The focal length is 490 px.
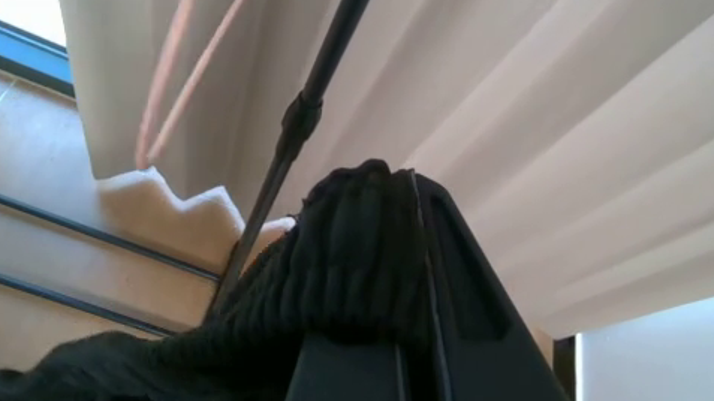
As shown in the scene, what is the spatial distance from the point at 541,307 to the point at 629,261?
1.167 ft

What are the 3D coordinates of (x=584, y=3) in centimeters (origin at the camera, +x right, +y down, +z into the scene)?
(27.9, -24.1, 59.5)

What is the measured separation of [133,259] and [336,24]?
100.0 centimetres

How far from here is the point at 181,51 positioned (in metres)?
0.787

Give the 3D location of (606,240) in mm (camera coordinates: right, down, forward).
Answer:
(517, 83, 996)

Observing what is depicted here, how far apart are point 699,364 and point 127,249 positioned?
1.337m

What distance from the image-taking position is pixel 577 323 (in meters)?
1.374

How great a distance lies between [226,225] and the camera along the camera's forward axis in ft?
4.272

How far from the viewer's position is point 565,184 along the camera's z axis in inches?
34.14

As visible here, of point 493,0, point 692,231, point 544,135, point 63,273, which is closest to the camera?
point 493,0

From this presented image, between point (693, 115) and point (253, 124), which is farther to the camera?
point (253, 124)

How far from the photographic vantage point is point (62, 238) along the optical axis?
3.729 feet

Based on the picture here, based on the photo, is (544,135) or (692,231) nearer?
(544,135)

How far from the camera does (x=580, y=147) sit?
30.52 inches

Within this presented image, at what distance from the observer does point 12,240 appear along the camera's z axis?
1097 millimetres

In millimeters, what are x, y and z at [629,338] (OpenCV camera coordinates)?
(706, 359, 1239)

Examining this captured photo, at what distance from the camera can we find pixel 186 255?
1.227 metres

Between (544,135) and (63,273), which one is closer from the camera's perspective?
(544,135)

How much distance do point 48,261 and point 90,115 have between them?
37.2 cm

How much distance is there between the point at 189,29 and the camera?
0.746 m

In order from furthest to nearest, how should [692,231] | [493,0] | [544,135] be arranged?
[692,231], [544,135], [493,0]

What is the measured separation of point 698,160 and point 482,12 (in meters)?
0.423

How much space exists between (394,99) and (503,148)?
0.208 metres
